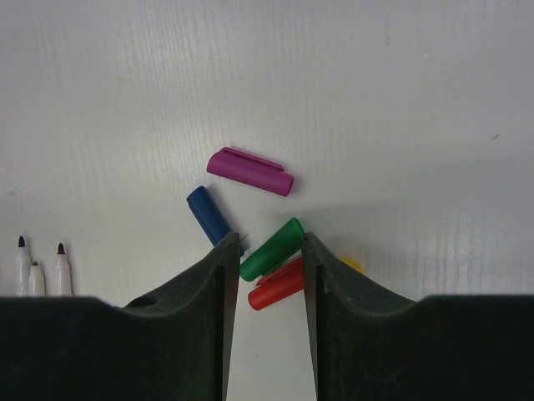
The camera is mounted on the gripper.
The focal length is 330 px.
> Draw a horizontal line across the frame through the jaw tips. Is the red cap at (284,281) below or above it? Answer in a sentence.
In the frame, the red cap at (284,281) is below the jaw tips.
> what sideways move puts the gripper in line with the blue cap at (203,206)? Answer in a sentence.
Compared with the fingertips, the blue cap at (203,206) sits off to the side by 3.4 cm to the left.
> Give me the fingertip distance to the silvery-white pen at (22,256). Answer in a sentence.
The distance from the fingertips to the silvery-white pen at (22,256) is 17.3 cm.
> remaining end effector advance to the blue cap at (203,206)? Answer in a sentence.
In the gripper's forward direction, the gap from the tips to the blue cap at (203,206) measures 2.2 cm.
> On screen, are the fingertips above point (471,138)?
No.
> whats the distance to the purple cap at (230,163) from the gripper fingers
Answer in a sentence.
The gap from the gripper tips to the purple cap at (230,163) is around 4.1 cm.
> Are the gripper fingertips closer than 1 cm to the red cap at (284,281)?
no
